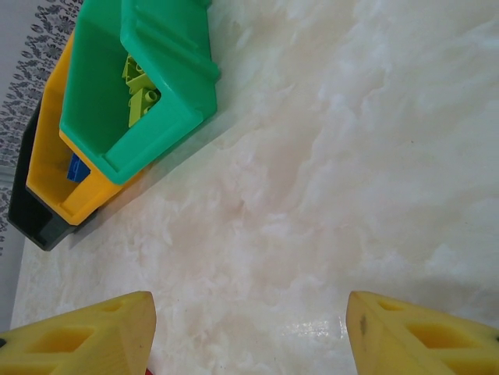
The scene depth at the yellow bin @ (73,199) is 0.32 m.
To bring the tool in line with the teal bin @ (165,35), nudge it left.
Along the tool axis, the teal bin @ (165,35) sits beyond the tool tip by 0.17 m.
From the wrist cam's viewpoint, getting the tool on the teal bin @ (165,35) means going up.
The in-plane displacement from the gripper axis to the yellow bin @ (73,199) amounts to 0.18 m left and 0.08 m down.
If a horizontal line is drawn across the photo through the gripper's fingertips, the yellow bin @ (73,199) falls above it.
